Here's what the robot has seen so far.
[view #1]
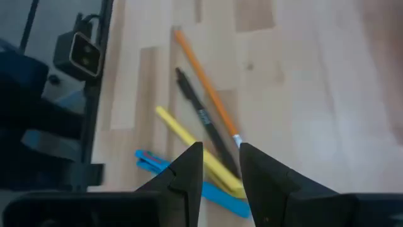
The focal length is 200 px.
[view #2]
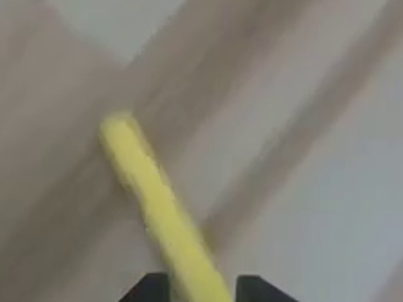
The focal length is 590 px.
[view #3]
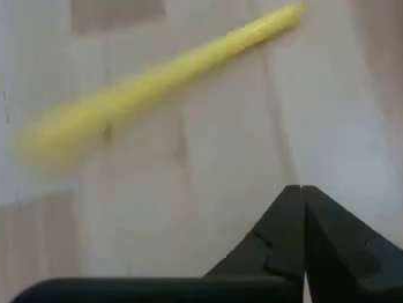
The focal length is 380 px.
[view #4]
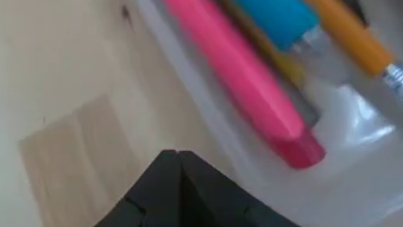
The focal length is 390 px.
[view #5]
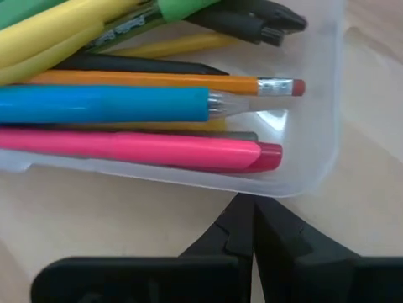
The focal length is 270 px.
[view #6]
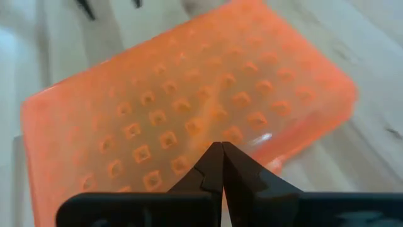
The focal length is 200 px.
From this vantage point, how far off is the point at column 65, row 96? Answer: about 14.2 centimetres
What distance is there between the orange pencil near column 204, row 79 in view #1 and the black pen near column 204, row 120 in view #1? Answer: about 5.1 centimetres
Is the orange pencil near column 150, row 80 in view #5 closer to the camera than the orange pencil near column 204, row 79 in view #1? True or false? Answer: true
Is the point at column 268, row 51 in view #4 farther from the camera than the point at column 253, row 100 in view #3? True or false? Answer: false
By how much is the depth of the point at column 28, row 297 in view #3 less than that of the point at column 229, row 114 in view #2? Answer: 11.9 centimetres
